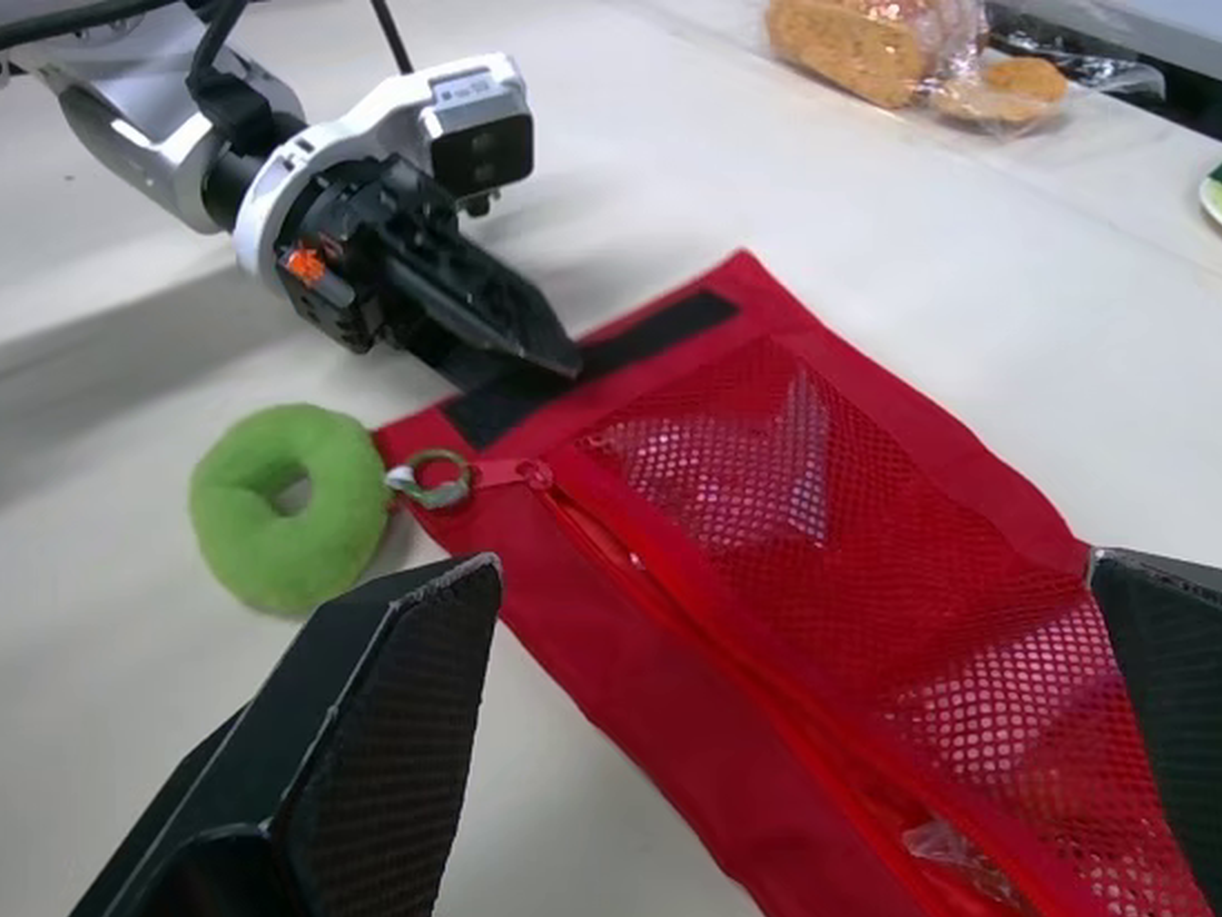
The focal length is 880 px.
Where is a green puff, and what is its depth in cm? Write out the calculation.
Location: (281, 561)
Opposite edges: (200, 549), (382, 465)
Size in the image = sqrt((382 - 200)**2 + (549 - 465)**2) = 200 px
Real size ~ 5.9 cm
Depth = focal length * real size / size in the image = 880 * 5.9 / 200 = 26.0 cm
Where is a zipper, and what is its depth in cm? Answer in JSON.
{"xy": [593, 535], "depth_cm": 28.1}
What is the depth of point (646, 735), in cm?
23.7
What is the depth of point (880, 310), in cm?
39.0
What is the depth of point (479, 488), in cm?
29.1
